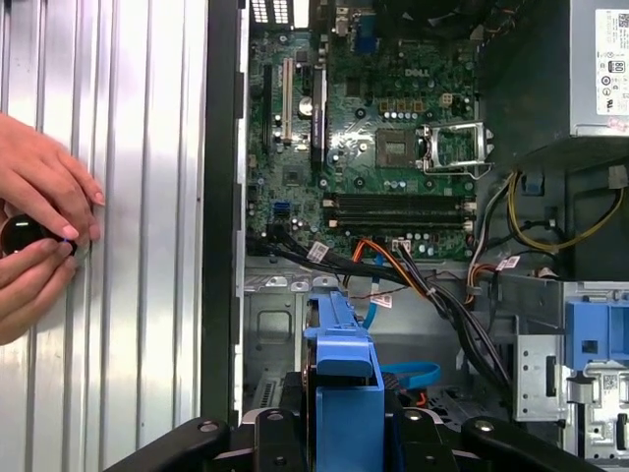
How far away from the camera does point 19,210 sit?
0.386 m

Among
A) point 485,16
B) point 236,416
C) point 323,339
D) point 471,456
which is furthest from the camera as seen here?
point 485,16

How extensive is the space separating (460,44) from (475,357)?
325 mm

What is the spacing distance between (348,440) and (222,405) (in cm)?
15.8

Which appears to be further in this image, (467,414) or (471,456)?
(467,414)

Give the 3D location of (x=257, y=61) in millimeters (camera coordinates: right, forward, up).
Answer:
(-58, 420, 194)

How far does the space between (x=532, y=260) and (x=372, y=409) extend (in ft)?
1.187

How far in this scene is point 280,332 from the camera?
42.9 centimetres

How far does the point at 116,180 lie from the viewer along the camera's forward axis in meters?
0.436

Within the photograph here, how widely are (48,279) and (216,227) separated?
0.795ft

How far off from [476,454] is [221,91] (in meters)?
0.245

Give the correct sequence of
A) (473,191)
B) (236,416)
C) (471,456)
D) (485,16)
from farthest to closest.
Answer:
(473,191) > (485,16) > (236,416) > (471,456)

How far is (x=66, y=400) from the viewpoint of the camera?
42.9 cm

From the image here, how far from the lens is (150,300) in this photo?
0.432 metres

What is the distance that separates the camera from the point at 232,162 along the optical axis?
0.854 ft

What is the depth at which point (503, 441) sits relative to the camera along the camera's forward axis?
0.103 m

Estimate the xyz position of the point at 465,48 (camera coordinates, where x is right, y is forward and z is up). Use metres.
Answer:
(0.168, 0.422, 0.209)

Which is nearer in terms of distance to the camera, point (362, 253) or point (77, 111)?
point (362, 253)

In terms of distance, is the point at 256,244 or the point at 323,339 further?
the point at 256,244

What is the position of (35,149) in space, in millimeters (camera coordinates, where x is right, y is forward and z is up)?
(-283, 395, 93)

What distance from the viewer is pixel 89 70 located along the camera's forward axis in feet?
1.439

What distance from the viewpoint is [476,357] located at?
0.313 m

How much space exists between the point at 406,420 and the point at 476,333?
26.2 centimetres
